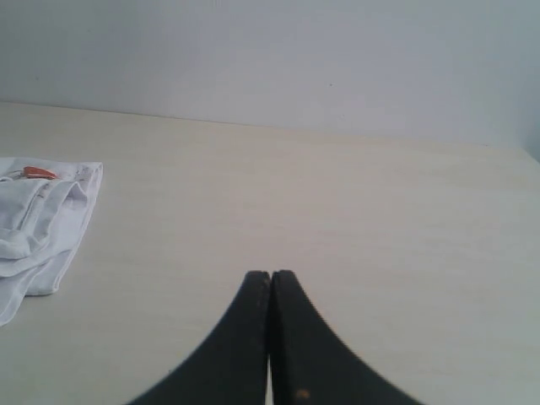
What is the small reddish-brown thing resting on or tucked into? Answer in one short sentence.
It is nestled in the crumpled white cloth.
Which is nearer in depth, the spot @ (38, 224) or the spot at (176, 85)?
the spot @ (38, 224)
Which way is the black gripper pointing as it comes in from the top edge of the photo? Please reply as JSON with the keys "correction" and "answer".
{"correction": "The black gripper comes in from the bottom edge, not the top.", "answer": "It points upward in the photo."}
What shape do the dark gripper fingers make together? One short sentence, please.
Together they make a rough triangle that narrows towards the tips.
Give the depth of the spot at (211, 110) relative to the camera.
~0.681 m
